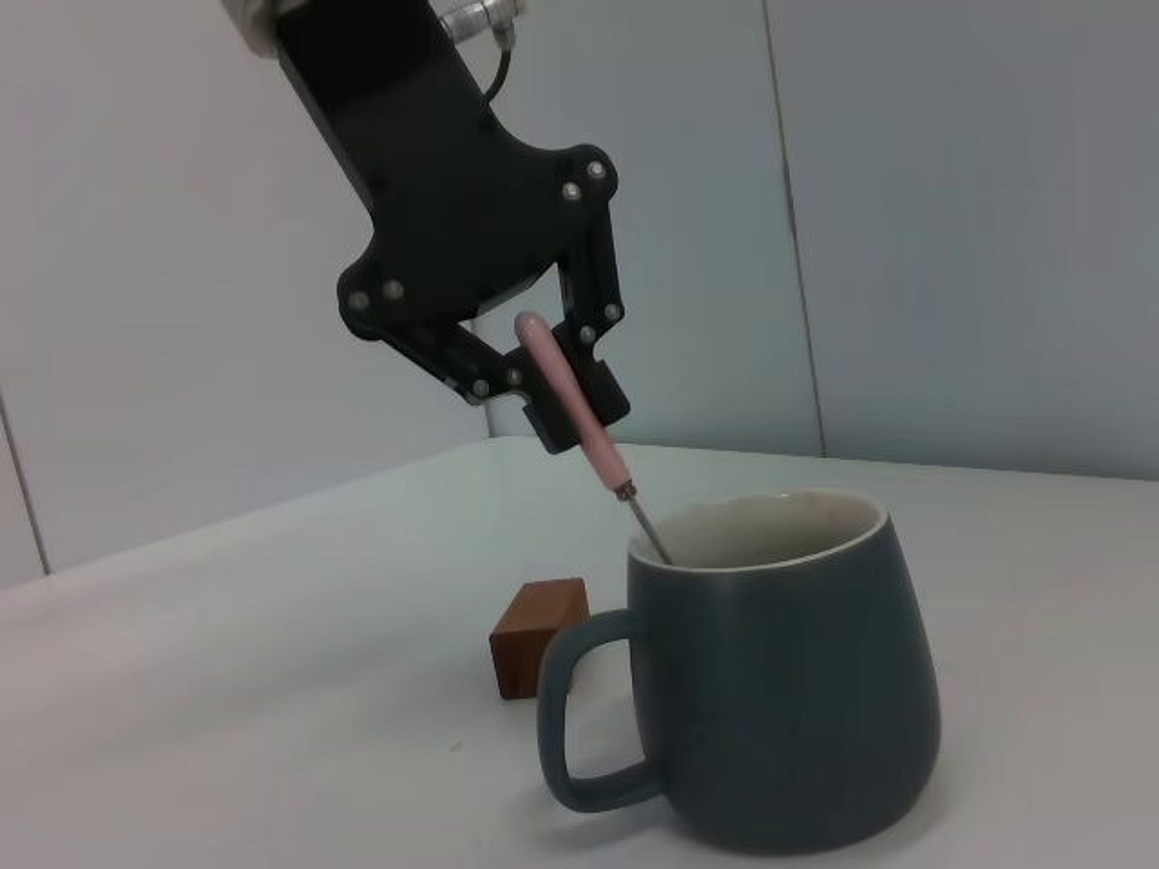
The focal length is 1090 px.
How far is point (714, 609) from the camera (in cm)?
31.9
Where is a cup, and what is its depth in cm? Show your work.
Location: (783, 697)
Edge pixels: (538, 699), (931, 658)
Span in pixels = sqrt((931 - 538)^2 + (699 - 658)^2) = 395 px
True span ≈ 12.2 cm
Distance = focal length * true span / span in pixels = 1090 * 12.2 / 395 = 33.7 cm
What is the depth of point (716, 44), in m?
0.76
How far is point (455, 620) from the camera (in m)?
0.59
